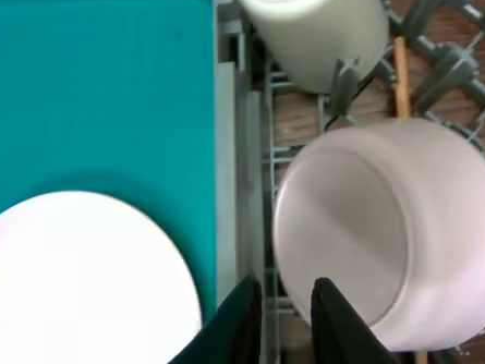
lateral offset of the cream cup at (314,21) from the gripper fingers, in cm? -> Right by 1.3cm.
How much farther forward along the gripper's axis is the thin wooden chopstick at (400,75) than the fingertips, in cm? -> About 16.0cm.
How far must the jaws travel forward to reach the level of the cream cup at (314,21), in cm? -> About 10.0cm.
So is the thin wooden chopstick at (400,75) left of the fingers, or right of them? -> Right.
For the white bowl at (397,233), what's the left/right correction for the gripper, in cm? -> Right by 4.2cm.
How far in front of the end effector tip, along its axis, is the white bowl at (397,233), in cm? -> About 3.8cm.
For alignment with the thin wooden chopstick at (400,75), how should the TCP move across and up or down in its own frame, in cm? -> Right by 7.4cm and up by 3.0cm.
